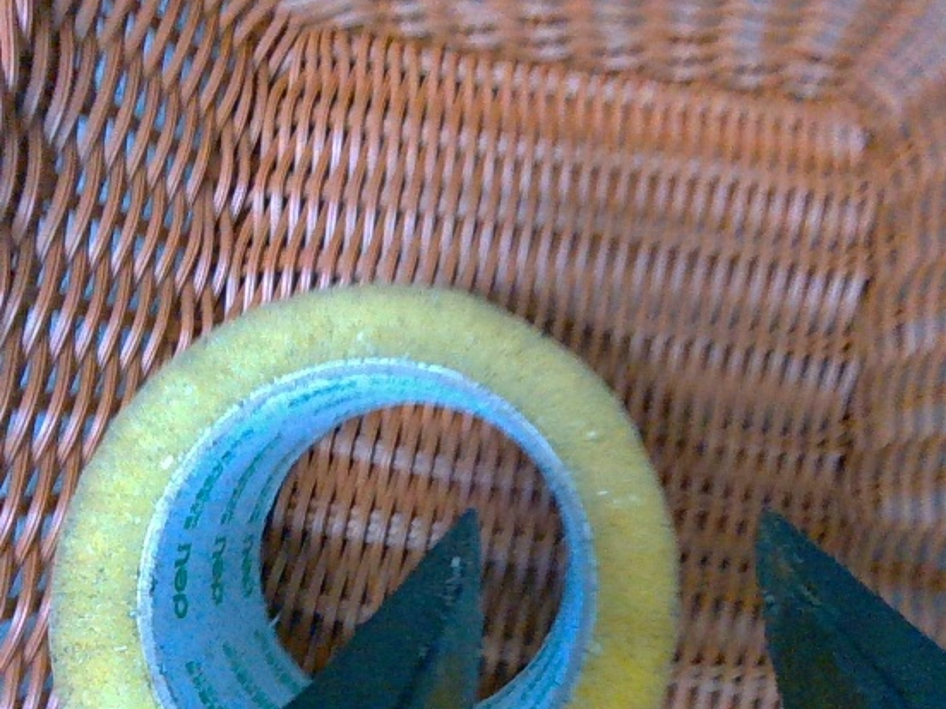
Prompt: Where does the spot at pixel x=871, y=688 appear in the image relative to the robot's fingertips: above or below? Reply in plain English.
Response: The spot at pixel x=871, y=688 appears below the robot's fingertips in the image.

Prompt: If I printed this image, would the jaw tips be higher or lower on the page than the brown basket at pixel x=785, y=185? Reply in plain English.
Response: In the image, the jaw tips appear lower than the brown basket at pixel x=785, y=185.

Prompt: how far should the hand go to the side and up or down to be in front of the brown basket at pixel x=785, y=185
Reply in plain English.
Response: Move 5.5 centimeters to the right and 2.2 centimeters up.

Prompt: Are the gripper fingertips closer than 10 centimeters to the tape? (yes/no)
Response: Yes.

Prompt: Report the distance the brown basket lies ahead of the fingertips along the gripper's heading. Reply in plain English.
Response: About 10.7 centimeters along the axis.

